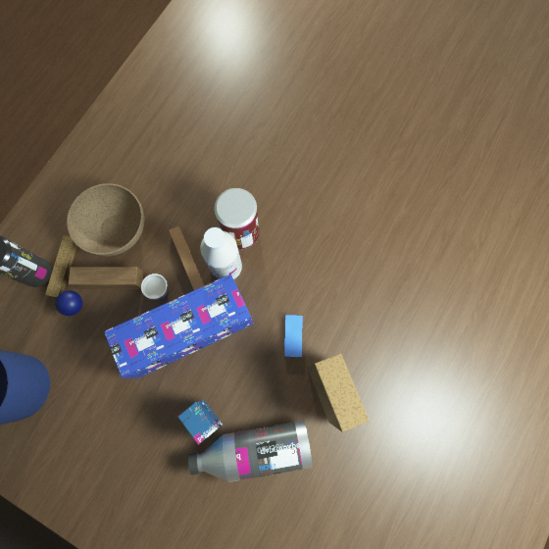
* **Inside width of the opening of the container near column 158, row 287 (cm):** 4.0
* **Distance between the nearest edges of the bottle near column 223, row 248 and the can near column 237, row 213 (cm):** 0.7
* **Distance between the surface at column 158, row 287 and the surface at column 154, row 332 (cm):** 12.3
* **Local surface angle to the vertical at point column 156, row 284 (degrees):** 90
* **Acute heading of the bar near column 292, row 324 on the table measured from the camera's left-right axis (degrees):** 88
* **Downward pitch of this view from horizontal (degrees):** 76
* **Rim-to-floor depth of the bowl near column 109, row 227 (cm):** 5.3
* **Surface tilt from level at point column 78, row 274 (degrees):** 0
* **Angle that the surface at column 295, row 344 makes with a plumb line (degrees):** 90
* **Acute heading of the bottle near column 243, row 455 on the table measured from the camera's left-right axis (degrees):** 10
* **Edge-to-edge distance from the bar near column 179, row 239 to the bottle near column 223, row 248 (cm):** 2.0
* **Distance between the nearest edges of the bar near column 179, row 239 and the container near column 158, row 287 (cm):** 3.8
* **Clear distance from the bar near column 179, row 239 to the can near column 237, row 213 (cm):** 6.4
